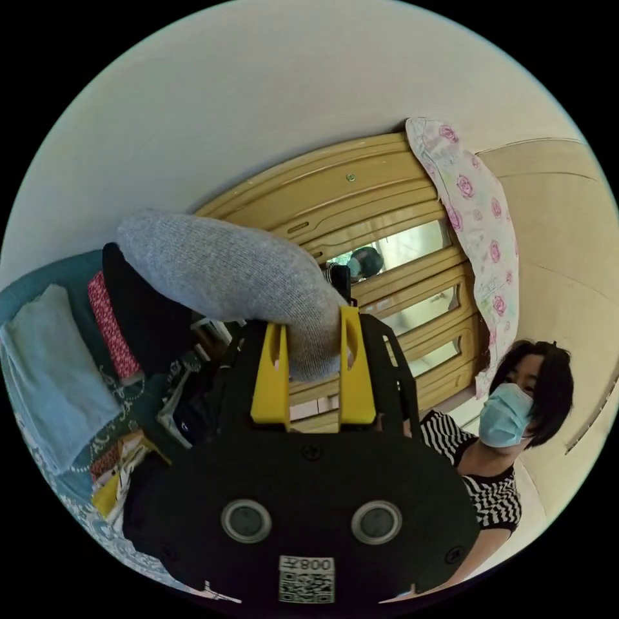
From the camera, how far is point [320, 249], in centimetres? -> Maybe 49.6 cm.
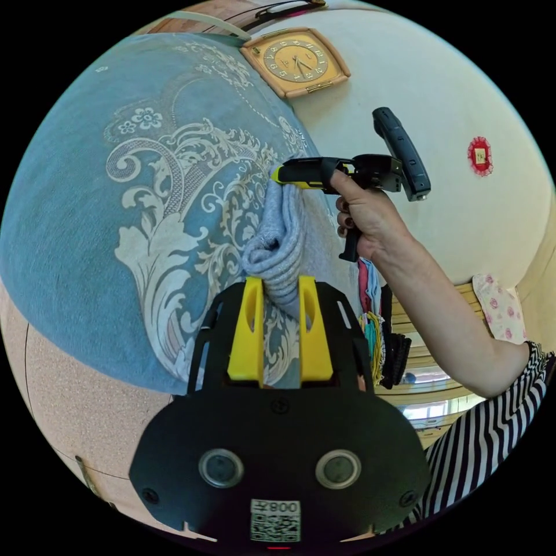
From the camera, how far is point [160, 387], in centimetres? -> Maybe 8.7 cm.
